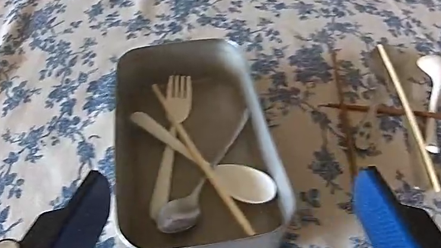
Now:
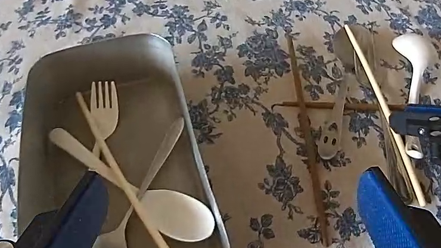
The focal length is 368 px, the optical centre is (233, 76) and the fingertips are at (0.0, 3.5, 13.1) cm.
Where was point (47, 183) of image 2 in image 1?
[129, 156]
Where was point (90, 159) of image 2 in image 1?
[168, 138]
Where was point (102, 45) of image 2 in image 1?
[179, 46]
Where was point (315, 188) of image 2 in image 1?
[352, 171]
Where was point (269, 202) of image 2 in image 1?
[315, 180]
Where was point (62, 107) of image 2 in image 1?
[138, 95]
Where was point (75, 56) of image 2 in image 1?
[157, 53]
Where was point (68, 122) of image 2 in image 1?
[146, 108]
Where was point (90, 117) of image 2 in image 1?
[166, 104]
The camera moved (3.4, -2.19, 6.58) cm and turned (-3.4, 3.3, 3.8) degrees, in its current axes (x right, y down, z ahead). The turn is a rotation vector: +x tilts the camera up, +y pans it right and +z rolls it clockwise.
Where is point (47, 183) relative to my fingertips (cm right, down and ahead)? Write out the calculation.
Match in image 1: (129, 156)
Lens distortion: too large to triangulate
Estimated depth ≈ 24.1 cm
Right of the camera ≈ -13.9 cm
Down from the camera ≈ 8.0 cm
From the fingertips = (right, down, depth) - fingertips = (-13.9, 8.0, 24.1) - (0.0, 3.5, 13.1) = (-13.9, 4.5, 11.0) cm
Between the fingers? no
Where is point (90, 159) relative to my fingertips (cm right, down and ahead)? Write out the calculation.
Match in image 1: (168, 138)
Lens distortion: too large to triangulate
Estimated depth ≈ 25.8 cm
Right of the camera ≈ -10.8 cm
Down from the camera ≈ 6.3 cm
From the fingertips = (right, down, depth) - fingertips = (-10.8, 6.3, 25.8) - (0.0, 3.5, 13.1) = (-10.8, 2.8, 12.7) cm
Between the fingers? no
